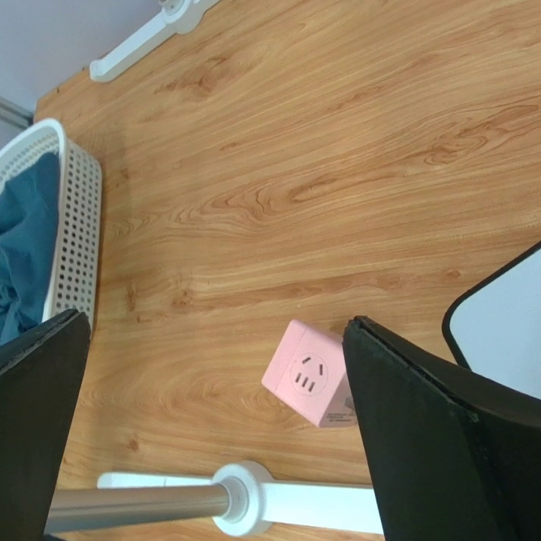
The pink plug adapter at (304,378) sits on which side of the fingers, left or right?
Right

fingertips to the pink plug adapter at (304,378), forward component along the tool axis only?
0.081 meters

